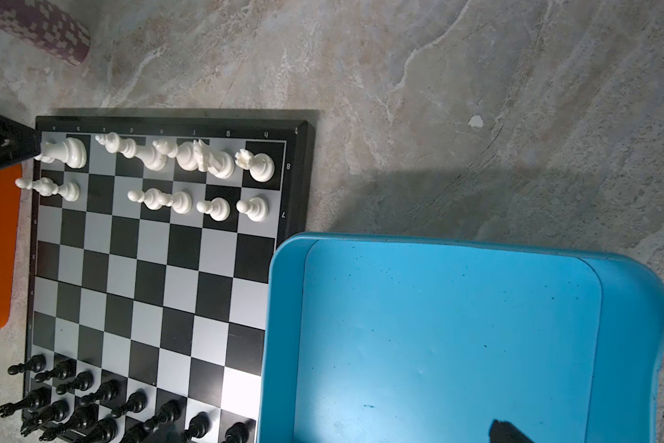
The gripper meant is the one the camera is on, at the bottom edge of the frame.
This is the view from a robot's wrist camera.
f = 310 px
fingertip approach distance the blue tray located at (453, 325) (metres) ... 0.100
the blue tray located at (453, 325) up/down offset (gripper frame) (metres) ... down 0.038
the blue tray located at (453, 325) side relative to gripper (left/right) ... right
